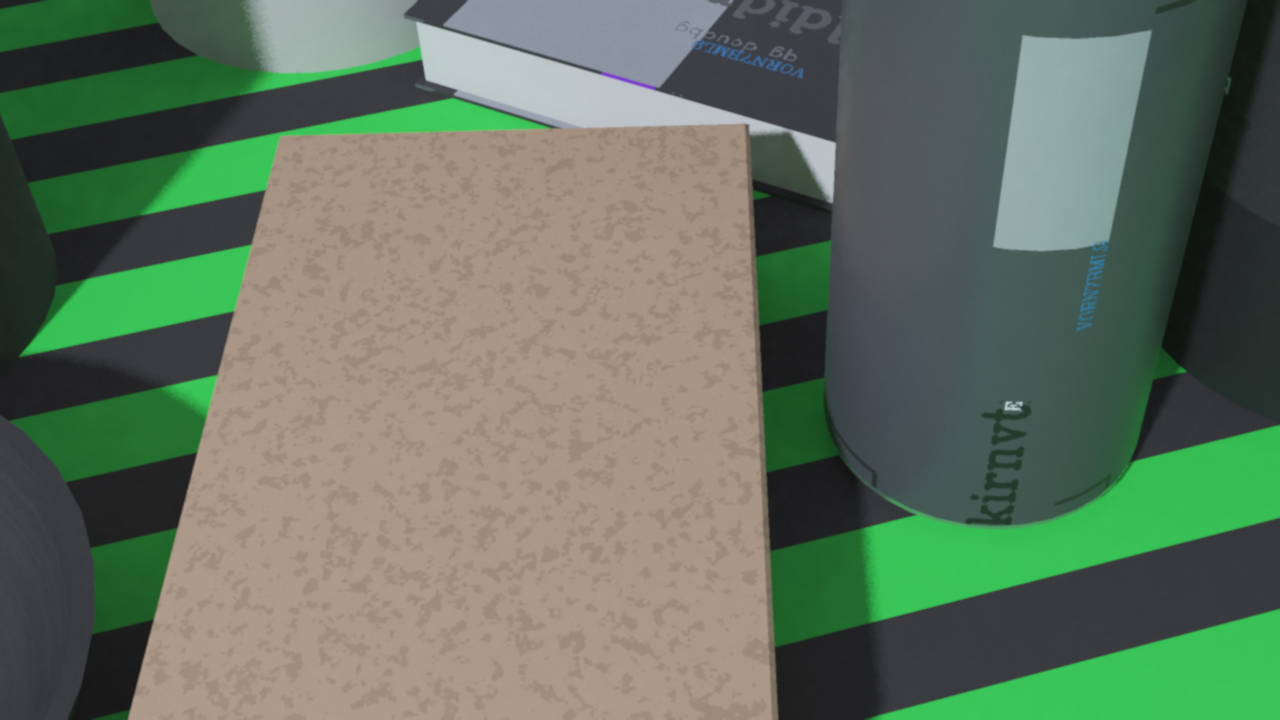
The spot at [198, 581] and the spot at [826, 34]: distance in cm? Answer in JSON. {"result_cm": 17.5}
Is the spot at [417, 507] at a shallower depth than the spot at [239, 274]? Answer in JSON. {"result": true}
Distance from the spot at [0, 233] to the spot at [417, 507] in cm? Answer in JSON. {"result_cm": 11.1}
